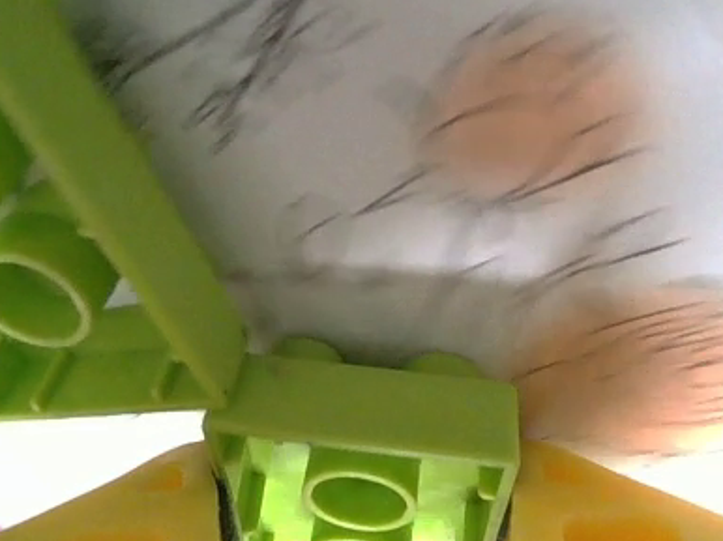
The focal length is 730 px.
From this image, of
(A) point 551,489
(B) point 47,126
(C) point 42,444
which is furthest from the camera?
(C) point 42,444

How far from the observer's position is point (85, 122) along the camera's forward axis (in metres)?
0.059

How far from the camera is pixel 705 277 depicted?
71 mm

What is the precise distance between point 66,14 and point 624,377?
0.068 metres

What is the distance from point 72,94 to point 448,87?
0.031 m

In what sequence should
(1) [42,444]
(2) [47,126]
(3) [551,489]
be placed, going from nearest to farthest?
(2) [47,126] < (3) [551,489] < (1) [42,444]

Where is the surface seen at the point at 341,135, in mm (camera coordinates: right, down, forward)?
(-2, -12, 66)

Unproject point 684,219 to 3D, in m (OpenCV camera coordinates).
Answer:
(0.030, -0.005, 0.067)

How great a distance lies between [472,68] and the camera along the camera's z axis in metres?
0.060

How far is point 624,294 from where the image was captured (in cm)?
7.4

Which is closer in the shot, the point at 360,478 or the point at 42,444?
the point at 360,478

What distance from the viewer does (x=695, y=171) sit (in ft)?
0.207

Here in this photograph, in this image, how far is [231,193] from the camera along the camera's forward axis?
2.90 inches

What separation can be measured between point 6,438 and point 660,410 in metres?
0.097

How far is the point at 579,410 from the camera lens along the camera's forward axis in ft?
0.291

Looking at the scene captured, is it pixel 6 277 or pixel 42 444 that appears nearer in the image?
pixel 6 277

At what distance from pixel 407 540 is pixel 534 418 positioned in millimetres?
21

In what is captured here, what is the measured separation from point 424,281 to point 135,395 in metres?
0.032

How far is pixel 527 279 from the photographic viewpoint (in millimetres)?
75

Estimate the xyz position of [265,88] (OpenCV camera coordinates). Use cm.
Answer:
(-0.9, -1.6, 6.4)

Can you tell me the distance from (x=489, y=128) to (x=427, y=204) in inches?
0.42

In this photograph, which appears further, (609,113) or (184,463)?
(184,463)

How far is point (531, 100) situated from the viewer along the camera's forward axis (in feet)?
0.199
